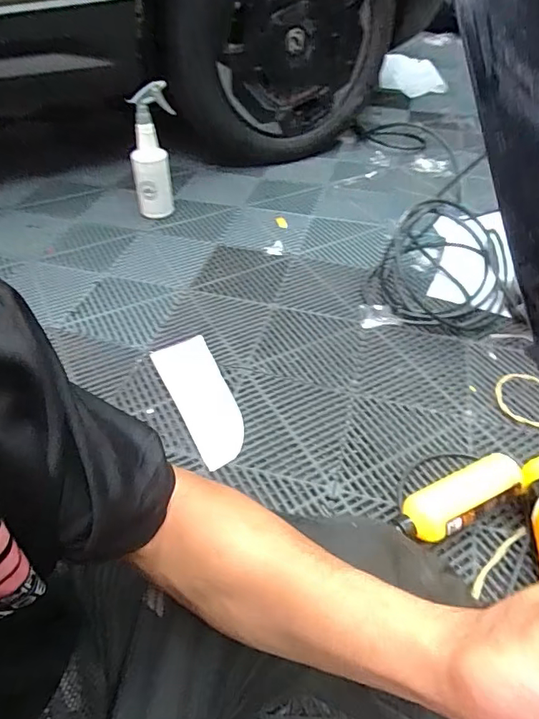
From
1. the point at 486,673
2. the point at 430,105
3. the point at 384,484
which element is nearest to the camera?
the point at 486,673

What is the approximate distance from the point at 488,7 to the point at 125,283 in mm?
975

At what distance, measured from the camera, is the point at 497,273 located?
941mm

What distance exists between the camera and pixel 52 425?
252 mm

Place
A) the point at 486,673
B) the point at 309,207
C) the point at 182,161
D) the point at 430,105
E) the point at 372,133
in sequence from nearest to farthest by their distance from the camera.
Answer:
the point at 486,673 < the point at 309,207 < the point at 182,161 < the point at 372,133 < the point at 430,105

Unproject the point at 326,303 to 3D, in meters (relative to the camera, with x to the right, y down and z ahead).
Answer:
(0.121, -0.120, 1.011)

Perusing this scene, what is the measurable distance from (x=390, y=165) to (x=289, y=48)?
1.529 ft

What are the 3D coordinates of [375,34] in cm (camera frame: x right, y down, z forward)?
(37.7, -115.0, 168.9)

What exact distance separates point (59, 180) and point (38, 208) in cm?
13.6

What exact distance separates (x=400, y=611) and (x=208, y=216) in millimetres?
1181

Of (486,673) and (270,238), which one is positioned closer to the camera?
(486,673)

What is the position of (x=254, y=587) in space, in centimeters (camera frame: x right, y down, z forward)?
(-0.9, 13.7, 28.7)

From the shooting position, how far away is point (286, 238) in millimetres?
1208

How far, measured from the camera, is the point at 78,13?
111.4 centimetres

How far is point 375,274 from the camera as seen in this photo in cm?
108.9

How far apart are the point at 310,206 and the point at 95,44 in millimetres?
657

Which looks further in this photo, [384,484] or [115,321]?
[115,321]

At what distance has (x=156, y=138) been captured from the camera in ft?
3.909

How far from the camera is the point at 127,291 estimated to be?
41.40 inches

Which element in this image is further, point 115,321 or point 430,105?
point 430,105

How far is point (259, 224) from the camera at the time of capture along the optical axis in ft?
4.099

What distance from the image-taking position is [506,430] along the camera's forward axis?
2.569ft

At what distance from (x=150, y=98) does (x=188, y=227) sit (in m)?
0.305
